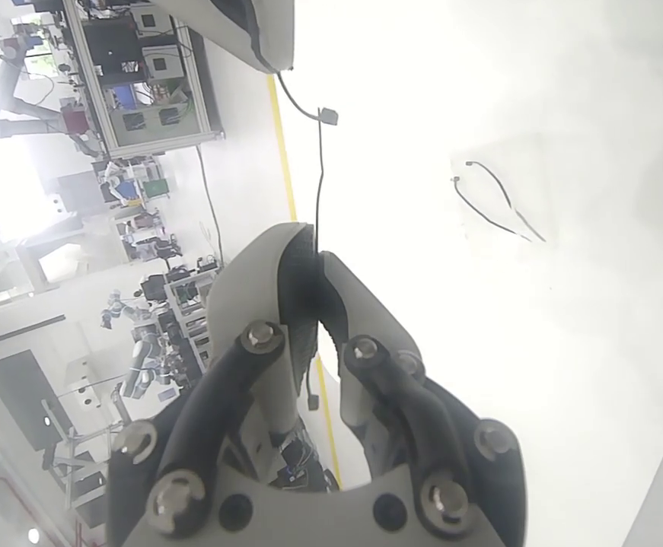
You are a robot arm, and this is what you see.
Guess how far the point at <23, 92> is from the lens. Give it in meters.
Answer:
The range from the camera to the point at <23, 92> is 3.339 meters.
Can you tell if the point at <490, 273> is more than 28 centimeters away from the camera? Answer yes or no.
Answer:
Yes
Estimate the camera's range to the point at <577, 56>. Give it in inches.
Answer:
The camera is separated from the point at <577, 56> by 9.0 inches.
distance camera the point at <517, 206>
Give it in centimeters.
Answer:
The z-distance from the camera to the point at <517, 206> is 30.6 centimeters.
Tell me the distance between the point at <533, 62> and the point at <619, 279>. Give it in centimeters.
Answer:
The real-world distance between the point at <533, 62> and the point at <619, 279> is approximately 16.8 centimeters.
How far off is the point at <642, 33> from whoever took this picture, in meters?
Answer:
In camera coordinates, the point at <642, 33> has a depth of 0.196 meters.
